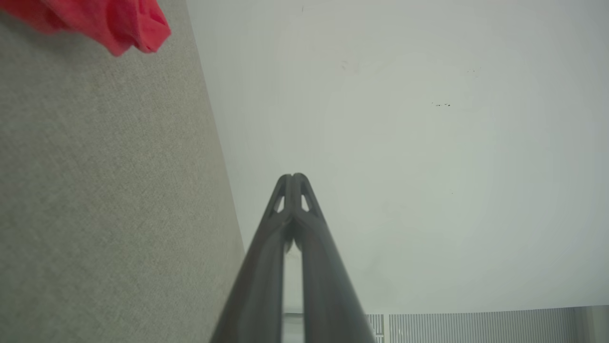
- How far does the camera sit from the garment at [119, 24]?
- 10.0cm
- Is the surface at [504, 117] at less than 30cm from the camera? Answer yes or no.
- No
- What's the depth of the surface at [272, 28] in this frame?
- 47.2cm
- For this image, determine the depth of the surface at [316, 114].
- 57.4cm
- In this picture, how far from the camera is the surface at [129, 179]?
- 17.9cm
